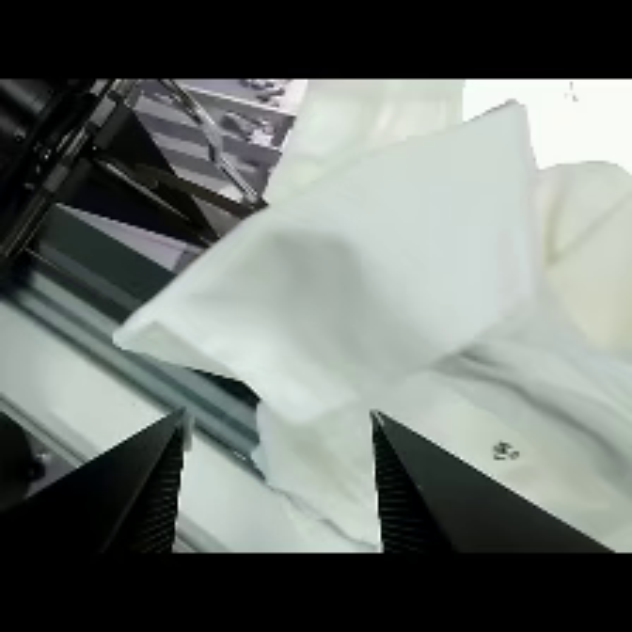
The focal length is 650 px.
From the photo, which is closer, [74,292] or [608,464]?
[608,464]

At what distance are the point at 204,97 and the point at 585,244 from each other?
31.4cm

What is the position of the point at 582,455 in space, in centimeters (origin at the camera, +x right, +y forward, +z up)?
(19.1, 40.2, -6.5)

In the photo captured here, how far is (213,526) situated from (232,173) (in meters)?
0.28

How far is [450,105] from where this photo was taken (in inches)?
17.42

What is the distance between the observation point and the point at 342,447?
457mm

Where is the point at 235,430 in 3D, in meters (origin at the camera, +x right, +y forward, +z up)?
(-0.031, 0.517, -0.064)

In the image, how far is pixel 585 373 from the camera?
39.5 cm

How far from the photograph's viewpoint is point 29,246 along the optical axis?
61.6 centimetres

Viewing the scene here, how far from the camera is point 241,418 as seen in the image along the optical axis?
51.5 cm

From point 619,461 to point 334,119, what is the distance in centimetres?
29.8

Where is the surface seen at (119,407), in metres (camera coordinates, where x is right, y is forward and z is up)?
(-0.134, 0.565, -0.050)

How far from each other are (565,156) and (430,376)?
0.16 metres

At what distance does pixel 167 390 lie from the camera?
1.786 ft

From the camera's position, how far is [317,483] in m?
0.47

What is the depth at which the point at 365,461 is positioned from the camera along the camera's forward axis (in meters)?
0.45

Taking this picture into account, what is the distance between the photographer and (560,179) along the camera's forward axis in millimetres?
408

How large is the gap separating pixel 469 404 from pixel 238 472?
190mm

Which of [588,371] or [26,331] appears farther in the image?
[26,331]

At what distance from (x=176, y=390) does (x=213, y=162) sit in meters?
0.19
